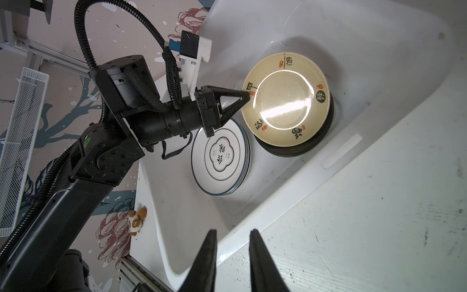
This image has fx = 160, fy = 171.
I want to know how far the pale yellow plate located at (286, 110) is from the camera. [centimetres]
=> About 29.8 cm
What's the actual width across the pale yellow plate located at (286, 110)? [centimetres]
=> About 13.6 cm
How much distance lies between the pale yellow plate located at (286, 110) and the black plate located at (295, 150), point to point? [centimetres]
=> About 7.1 cm
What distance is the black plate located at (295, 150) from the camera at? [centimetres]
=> About 29.2 cm
